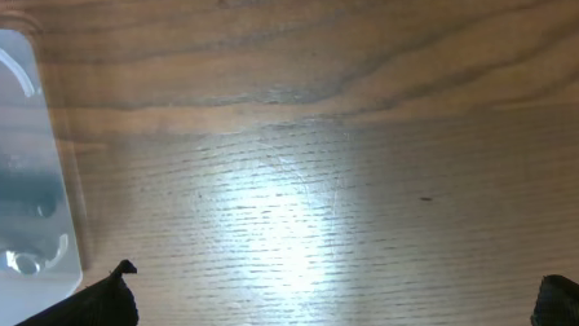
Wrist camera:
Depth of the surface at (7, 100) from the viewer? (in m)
0.249 m.
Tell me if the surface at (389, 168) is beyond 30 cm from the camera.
No.
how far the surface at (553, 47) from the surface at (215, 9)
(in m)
0.168 m.
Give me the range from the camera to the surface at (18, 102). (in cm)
24.9 cm.
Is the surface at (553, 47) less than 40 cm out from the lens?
Yes.
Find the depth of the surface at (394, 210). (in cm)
23.9 cm.
